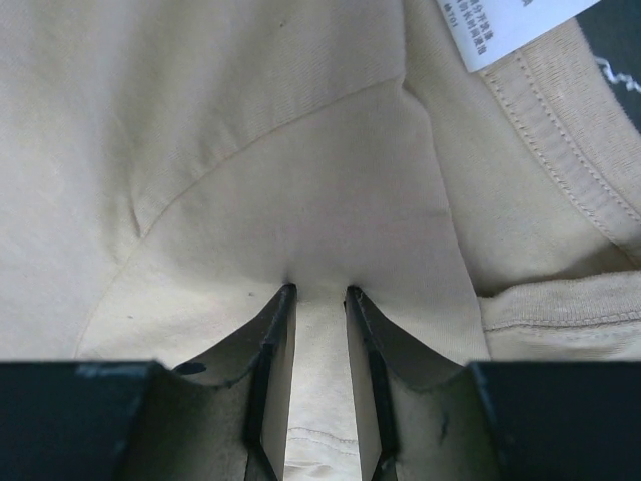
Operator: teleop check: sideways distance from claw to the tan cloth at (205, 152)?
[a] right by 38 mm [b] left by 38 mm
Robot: b
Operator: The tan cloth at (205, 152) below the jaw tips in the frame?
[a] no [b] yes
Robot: a
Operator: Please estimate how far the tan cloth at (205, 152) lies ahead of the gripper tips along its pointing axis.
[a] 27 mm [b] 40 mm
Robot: a
